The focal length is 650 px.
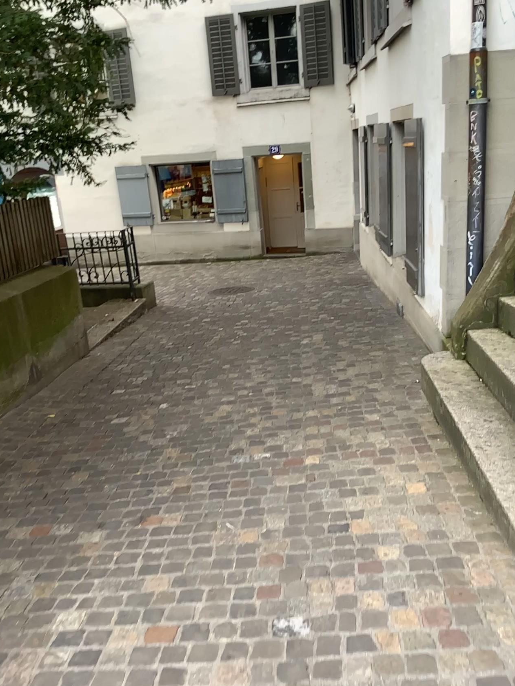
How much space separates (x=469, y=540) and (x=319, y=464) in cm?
102

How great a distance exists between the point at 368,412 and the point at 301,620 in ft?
6.61

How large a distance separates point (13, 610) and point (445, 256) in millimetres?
3471

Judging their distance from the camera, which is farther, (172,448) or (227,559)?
(172,448)

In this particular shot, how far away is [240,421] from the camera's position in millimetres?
4235

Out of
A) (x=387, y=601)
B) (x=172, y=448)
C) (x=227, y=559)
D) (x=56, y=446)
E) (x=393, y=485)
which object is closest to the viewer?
(x=387, y=601)

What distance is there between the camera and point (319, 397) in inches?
178

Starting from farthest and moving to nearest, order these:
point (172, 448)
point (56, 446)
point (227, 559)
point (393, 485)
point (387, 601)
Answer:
point (56, 446)
point (172, 448)
point (393, 485)
point (227, 559)
point (387, 601)

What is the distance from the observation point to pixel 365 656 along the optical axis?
2.04m

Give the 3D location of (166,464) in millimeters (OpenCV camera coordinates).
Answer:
(-512, 685, 3691)

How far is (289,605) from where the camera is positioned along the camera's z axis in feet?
7.67

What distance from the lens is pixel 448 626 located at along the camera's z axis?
2.12m

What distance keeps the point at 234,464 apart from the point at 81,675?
5.20 ft

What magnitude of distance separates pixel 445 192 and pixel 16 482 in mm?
3336

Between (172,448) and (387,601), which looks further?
(172,448)

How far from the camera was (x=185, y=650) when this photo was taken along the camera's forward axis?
2.17 m

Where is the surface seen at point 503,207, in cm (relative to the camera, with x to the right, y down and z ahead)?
(167, -92, 439)

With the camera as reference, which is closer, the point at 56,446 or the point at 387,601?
the point at 387,601

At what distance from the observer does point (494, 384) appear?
3618mm

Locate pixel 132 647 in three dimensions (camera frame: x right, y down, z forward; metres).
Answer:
(-0.42, 1.03, 2.22)

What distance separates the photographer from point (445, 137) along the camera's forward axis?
14.5 feet

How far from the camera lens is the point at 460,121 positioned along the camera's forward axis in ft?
14.0

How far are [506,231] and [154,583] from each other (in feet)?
9.91
